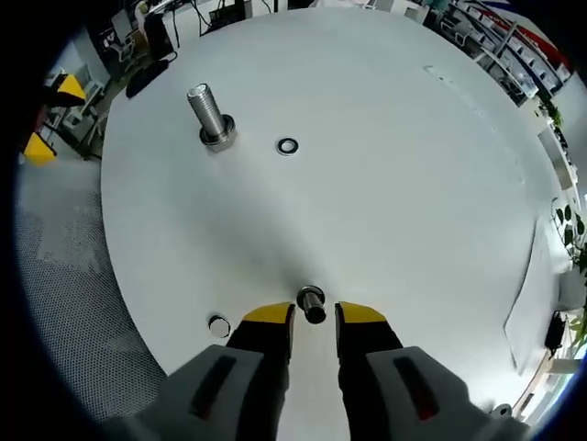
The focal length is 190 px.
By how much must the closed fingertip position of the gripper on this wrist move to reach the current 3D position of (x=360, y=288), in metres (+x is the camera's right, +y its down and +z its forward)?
(0.030, -0.003, 0.010)

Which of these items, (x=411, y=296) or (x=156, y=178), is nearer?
(x=411, y=296)

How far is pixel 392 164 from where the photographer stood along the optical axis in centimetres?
16.8

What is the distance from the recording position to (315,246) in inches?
5.73

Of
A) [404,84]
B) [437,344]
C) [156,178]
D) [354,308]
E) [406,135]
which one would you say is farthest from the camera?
[404,84]

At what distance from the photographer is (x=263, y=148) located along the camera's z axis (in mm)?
167

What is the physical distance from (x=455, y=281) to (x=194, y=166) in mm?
276

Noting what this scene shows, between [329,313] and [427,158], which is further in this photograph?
[427,158]

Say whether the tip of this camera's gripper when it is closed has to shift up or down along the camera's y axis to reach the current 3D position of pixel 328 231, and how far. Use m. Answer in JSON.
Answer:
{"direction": "up", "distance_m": 0.045}

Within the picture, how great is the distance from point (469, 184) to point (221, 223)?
26.9 centimetres

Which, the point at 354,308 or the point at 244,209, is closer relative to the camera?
the point at 354,308

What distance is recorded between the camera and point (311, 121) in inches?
7.00

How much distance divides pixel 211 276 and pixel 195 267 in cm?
1.6

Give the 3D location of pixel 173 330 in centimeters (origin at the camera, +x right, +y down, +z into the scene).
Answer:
(-11.8, 9.9, 12.0)

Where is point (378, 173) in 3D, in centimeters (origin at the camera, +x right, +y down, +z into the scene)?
(6.5, -4.2, 16.5)

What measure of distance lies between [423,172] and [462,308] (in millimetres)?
147

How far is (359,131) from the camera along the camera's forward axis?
177 millimetres

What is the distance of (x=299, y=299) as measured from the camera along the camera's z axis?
0.133m

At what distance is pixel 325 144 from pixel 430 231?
4.99 inches

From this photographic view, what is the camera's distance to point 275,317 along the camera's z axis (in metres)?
0.085

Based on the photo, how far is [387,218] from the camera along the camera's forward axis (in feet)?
0.504

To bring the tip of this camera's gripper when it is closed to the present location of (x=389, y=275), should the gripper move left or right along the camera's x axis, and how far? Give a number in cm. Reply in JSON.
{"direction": "right", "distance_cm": 5.5}

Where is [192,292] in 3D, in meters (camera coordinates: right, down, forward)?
(-0.095, 0.061, 0.131)

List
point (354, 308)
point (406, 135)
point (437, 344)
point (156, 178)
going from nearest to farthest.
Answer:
point (354, 308) < point (437, 344) < point (156, 178) < point (406, 135)

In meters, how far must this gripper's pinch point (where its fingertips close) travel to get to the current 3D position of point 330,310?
0.015

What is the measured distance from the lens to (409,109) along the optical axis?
0.194 metres

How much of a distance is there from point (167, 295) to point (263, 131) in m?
0.178
